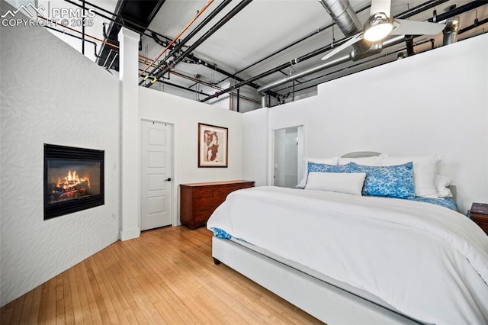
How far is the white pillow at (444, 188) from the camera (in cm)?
234.0
